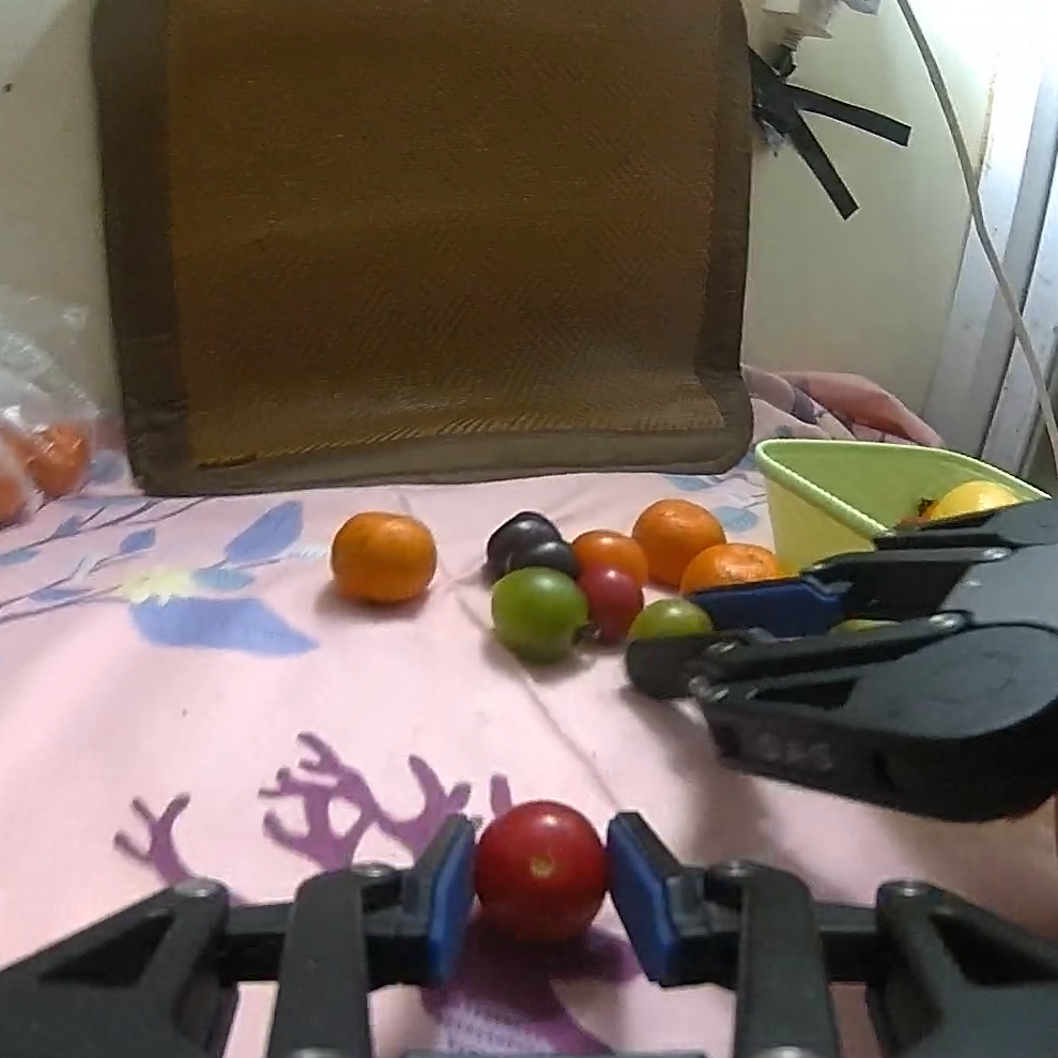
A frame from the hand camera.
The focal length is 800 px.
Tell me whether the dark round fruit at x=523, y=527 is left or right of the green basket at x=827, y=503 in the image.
left
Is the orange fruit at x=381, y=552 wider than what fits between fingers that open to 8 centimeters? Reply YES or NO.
NO.
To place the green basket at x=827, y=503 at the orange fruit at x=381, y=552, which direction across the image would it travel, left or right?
left
